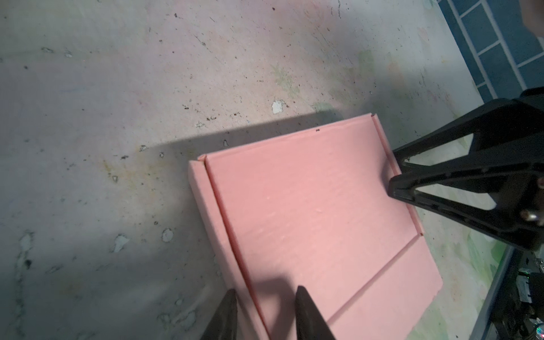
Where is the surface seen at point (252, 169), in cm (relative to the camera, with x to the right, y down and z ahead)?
(-0.7, -0.8, 10.1)

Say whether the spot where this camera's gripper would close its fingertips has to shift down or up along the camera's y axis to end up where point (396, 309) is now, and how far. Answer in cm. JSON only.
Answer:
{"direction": "down", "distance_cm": 2.6}

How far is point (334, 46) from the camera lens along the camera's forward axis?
0.752 ft

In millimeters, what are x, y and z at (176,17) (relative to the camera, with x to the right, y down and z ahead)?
(-69, -123, 149)

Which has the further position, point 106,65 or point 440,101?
point 440,101

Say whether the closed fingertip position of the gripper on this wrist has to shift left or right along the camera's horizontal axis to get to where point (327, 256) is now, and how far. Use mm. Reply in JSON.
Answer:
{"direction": "right", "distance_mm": 38}

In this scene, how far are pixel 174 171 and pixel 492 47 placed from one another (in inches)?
28.23

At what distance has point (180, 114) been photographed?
135 mm

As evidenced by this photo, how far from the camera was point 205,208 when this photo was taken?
8.9 cm

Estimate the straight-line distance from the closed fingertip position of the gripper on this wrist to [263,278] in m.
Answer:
0.009

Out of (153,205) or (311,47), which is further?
(311,47)

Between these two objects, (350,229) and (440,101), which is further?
(440,101)

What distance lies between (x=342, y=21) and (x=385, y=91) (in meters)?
0.10

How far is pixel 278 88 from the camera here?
0.18 meters

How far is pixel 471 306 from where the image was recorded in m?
0.24

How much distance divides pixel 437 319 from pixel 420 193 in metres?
0.17

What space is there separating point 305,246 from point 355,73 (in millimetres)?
227

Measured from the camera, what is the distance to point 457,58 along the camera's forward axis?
0.41m

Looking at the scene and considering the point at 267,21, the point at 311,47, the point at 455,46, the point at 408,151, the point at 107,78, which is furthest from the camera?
the point at 455,46

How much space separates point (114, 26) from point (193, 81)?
0.06m

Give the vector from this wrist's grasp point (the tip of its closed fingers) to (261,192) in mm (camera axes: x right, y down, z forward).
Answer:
(-1, -47, 7)

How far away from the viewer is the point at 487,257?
28.4 cm

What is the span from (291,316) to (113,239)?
0.337 ft

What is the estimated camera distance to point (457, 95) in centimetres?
36.5

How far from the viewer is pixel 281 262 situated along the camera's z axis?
9.8 centimetres

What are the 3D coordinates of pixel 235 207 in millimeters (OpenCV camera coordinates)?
(-14, 10, 92)

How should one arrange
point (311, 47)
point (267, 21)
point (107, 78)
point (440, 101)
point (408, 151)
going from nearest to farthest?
point (107, 78) < point (408, 151) < point (267, 21) < point (311, 47) < point (440, 101)
